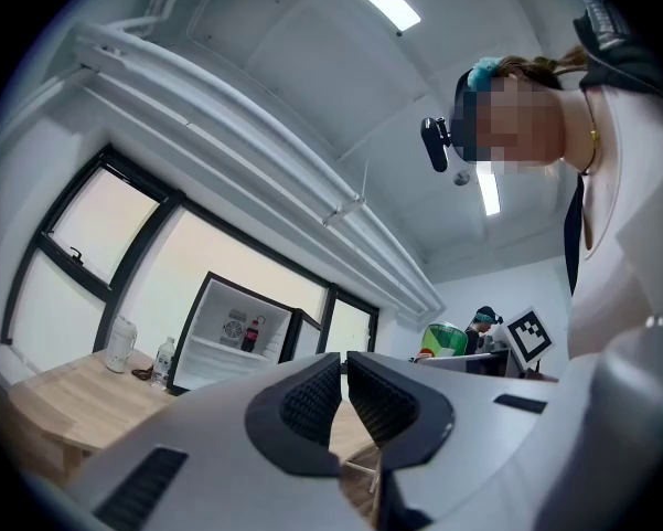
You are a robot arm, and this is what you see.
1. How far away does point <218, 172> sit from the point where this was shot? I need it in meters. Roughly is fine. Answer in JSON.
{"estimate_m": 1.0}
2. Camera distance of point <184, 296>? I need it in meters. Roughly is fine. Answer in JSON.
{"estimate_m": 0.9}
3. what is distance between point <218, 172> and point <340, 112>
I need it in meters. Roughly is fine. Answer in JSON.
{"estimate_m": 1.4}
